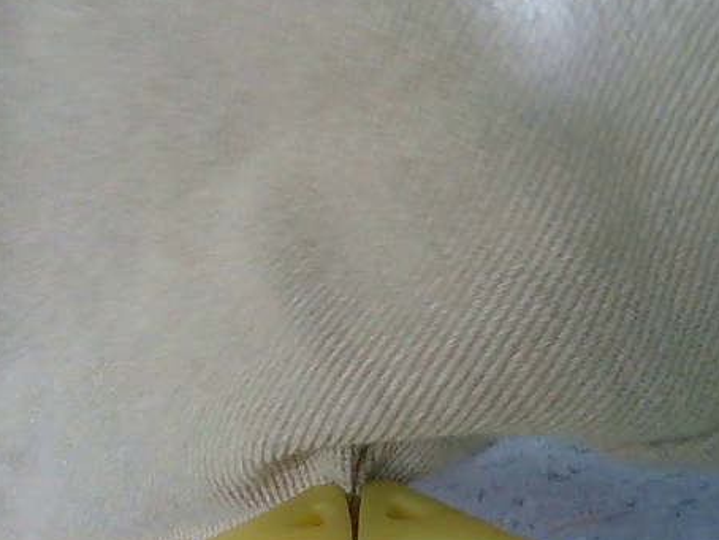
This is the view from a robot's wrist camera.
* **real distance point [116, 176] to point [258, 167]:** 1.1 in
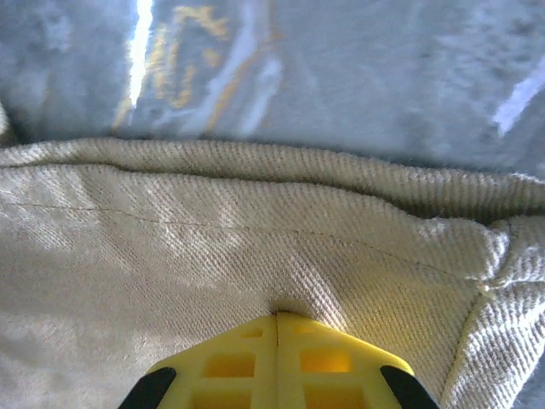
* **real distance point [464, 324] to point [175, 32]:** 3.4 in
